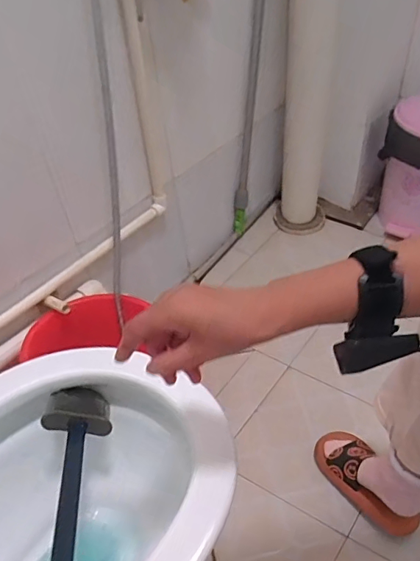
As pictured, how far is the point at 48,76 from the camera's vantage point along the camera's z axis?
0.86 meters

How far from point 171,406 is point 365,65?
1.31 metres

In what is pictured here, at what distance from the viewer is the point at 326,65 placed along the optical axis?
149.2 centimetres

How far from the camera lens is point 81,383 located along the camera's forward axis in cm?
59.6

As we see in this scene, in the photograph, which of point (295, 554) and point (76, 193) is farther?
point (76, 193)

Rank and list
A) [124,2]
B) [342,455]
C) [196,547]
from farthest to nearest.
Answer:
1. [124,2]
2. [342,455]
3. [196,547]

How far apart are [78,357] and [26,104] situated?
45.2 cm

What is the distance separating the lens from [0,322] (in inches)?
34.44

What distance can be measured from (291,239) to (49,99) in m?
0.77

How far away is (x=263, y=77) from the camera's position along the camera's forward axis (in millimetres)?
1405

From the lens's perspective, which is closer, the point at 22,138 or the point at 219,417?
the point at 219,417

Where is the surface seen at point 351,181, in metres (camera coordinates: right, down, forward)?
(0.455, -0.298, 1.506)

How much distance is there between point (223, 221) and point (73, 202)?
0.51 m

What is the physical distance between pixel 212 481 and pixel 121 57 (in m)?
0.77

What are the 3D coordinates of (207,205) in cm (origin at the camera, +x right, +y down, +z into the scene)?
(0.3, -18.0, 129.8)

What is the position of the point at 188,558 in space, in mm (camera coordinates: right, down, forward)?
(-23, 273, 413)

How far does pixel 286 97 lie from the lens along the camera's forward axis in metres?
1.50

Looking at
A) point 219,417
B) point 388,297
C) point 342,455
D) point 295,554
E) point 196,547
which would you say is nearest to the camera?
point 388,297

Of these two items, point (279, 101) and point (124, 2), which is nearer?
point (124, 2)

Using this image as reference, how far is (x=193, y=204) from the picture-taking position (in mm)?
1252

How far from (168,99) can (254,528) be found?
88.1 centimetres

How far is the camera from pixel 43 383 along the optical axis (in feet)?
1.95

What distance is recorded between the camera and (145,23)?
956mm
